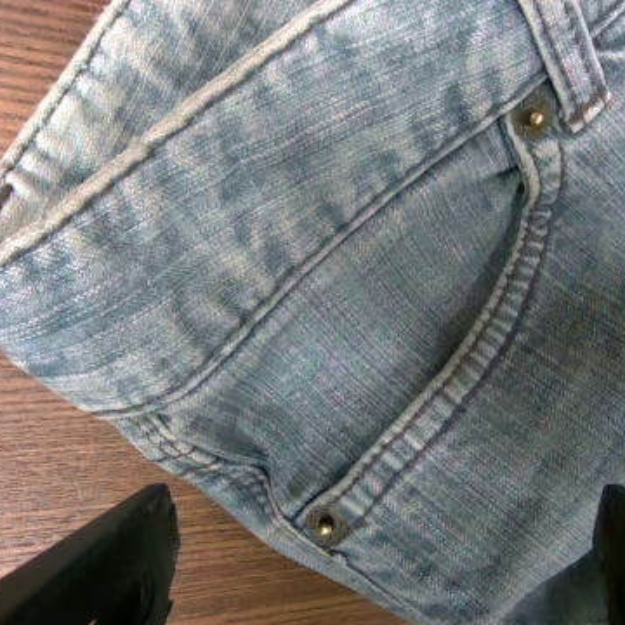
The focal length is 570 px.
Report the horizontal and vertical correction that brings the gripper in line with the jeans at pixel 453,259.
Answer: I'd say 1.7 centimeters to the right and 2.1 centimeters up.
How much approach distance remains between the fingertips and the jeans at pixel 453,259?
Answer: About 6.5 centimeters along the axis.
